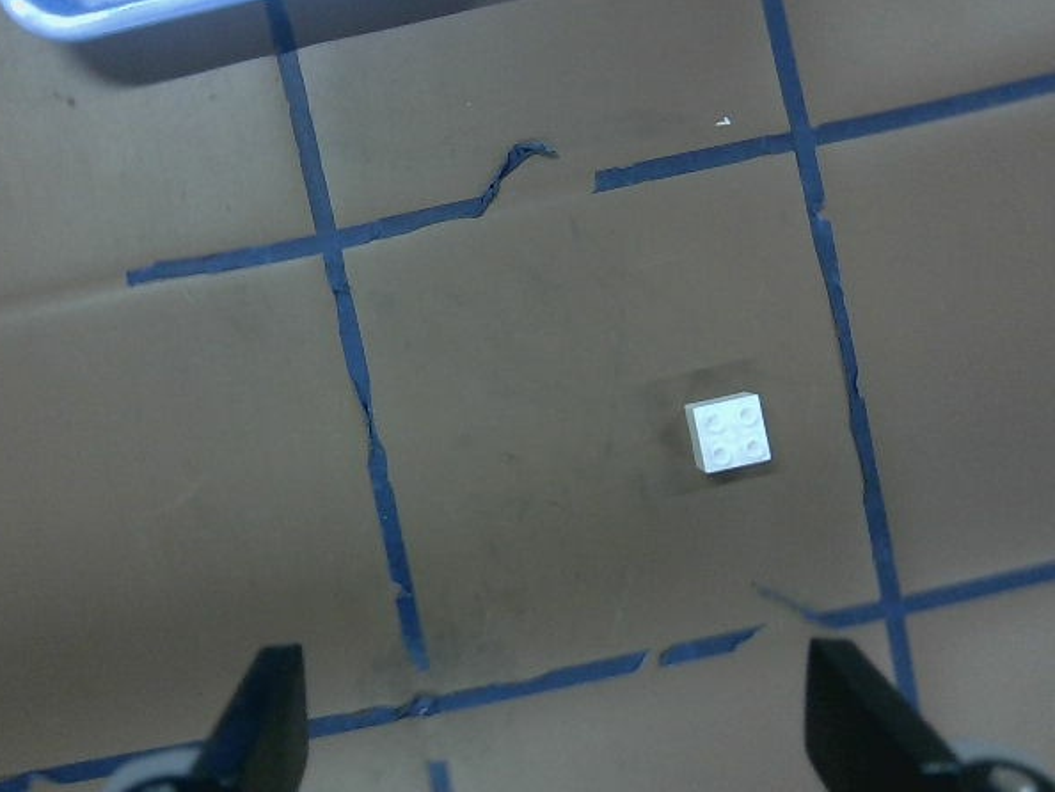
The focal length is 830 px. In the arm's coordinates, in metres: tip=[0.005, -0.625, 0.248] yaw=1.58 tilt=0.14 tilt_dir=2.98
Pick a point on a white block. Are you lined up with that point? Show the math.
White block: at (729, 432)
Spot straight below the gripper: (505, 497)
Error right in the picture ≈ 0.106 m
Error up in the picture ≈ 0.031 m
Picture right, in the arm's axes = (cos(yaw), sin(yaw)) = (cos(1.58), sin(1.58)) = (-0.009, 1.000)
Picture up, in the arm's axes = (-sin(yaw), cos(yaw)) = (-1.000, -0.009)
Move = error right * picture right + error up * picture up = 0.106 * (-0.009, 1.000) + 0.031 * (-1.000, -0.009) = (-0.032, 0.106) m
Target = tip + move = (0.005, -0.625) + (-0.032, 0.106) = (-0.027, -0.519) m
Distance to move = sqrt((-0.032)^2 + 0.106^2) = 0.111 m
Lined up (within 0.02 m)? 0.111 >= 0.02, so no
